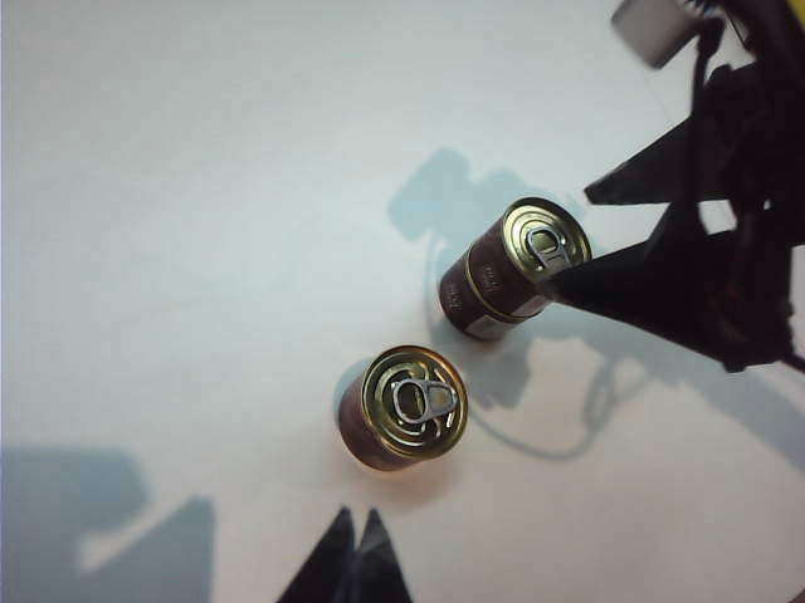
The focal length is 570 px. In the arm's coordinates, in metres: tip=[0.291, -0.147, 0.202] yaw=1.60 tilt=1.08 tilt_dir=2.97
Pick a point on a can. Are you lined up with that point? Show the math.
Can: at (404, 411)
Spot straight below the gripper: (241, 596)
Error right in the image: about 0.055 m
Error up in the image: about 0.074 m
Image right, in the arm's axes = (cos(yaw), sin(yaw)) = (cos(1.60), sin(1.60)) = (-0.029, 1.000)
Image up, in the arm's axes = (-sin(yaw), cos(yaw)) = (-1.000, -0.029)
Move = error right * image right + error up * image up = 0.055 * (-0.029, 1.000) + 0.074 * (-1.000, -0.029) = (-0.076, 0.053) m
New position = tip + move = (0.291, -0.147) + (-0.076, 0.053) = (0.215, -0.094) m
Length of the move = sqrt((-0.076)^2 + 0.053^2) = 0.093 m
Lined up (within 0.02 m)? 0.093 >= 0.02, so no
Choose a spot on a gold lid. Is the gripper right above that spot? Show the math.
Gold lid: at (546, 241)
Spot straight below the gripper: (241, 596)
Error right in the image: about 0.111 m
Error up in the image: about 0.155 m
Image right, in the arm's axes = (cos(yaw), sin(yaw)) = (cos(1.60), sin(1.60)) = (-0.029, 1.000)
Image up, in the arm's axes = (-sin(yaw), cos(yaw)) = (-1.000, -0.029)
Move = error right * image right + error up * image up = 0.111 * (-0.029, 1.000) + 0.155 * (-1.000, -0.029) = (-0.158, 0.107) m
New position = tip + move = (0.291, -0.147) + (-0.158, 0.107) = (0.133, -0.040) m
Length of the move = sqrt((-0.158)^2 + 0.107^2) = 0.191 m
Lined up (within 0.02 m)? 0.191 >= 0.02, so no
